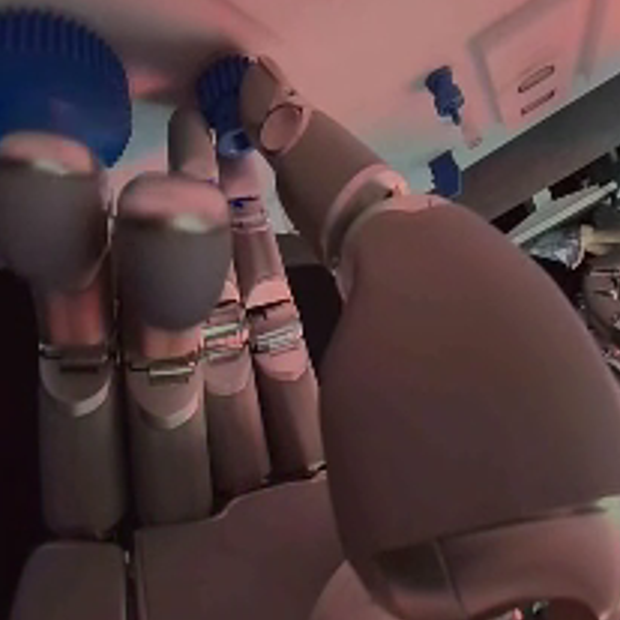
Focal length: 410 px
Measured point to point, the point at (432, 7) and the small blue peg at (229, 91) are 7.5 cm apart.
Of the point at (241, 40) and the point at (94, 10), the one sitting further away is the point at (241, 40).
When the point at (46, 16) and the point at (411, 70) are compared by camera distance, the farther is the point at (411, 70).
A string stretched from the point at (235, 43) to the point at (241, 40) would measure 0.2 cm.
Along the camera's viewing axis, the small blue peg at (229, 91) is 11.0 cm out.
